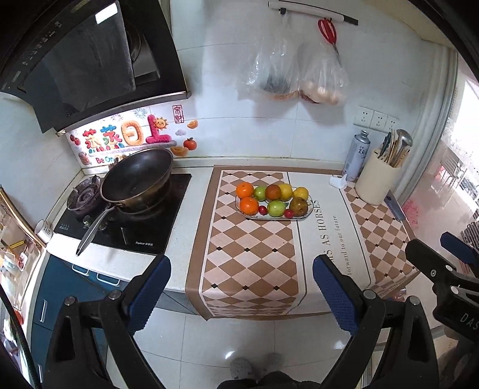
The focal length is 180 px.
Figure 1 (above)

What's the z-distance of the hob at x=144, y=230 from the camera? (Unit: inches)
22.8 inches
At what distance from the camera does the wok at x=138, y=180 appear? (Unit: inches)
26.7 inches
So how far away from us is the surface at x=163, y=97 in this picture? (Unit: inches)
20.2 inches
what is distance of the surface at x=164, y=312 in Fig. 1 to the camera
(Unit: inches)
40.8 inches
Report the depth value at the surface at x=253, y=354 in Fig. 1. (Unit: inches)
33.6 inches
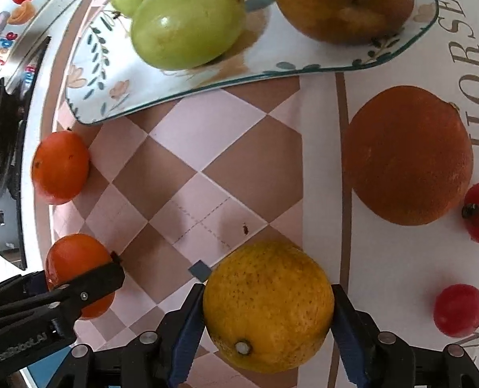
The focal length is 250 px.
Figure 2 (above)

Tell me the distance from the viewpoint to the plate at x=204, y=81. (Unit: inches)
4.7 inches
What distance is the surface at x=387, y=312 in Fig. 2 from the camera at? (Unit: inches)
4.1 inches
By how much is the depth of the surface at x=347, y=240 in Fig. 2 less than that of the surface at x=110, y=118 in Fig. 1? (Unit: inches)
20.5 inches
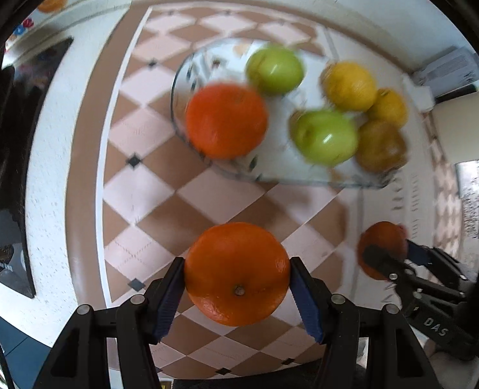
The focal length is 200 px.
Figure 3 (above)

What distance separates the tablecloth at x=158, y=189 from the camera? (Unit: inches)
6.8 inches
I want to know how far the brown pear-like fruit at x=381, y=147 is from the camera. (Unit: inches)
5.9 inches
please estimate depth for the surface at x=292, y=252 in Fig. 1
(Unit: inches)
20.8 inches
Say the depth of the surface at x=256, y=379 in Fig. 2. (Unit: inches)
5.2 inches
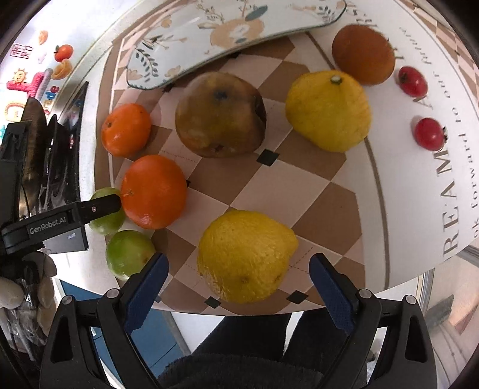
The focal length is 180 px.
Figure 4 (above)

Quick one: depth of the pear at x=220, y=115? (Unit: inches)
3.7 inches
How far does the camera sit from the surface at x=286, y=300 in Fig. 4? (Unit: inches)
5.6 inches
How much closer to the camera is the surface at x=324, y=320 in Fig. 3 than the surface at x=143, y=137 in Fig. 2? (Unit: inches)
4.2 inches
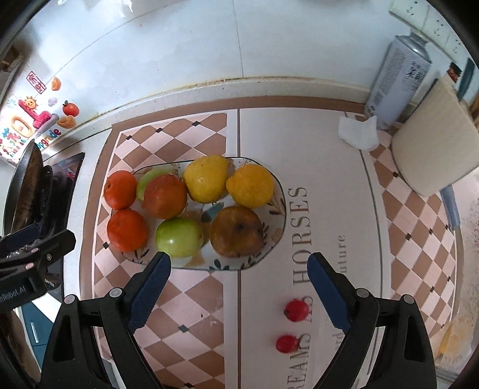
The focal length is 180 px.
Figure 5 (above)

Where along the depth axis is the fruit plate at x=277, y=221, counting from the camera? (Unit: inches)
9.3 inches
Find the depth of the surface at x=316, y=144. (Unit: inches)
11.5 inches
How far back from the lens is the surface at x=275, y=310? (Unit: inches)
8.7 inches
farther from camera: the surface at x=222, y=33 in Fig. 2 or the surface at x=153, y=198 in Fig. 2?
The surface at x=153, y=198 in Fig. 2
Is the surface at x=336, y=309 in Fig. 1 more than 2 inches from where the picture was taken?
Yes
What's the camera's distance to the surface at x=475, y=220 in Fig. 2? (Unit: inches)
2.9 inches
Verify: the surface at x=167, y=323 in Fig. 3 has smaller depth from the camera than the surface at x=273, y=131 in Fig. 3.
Yes
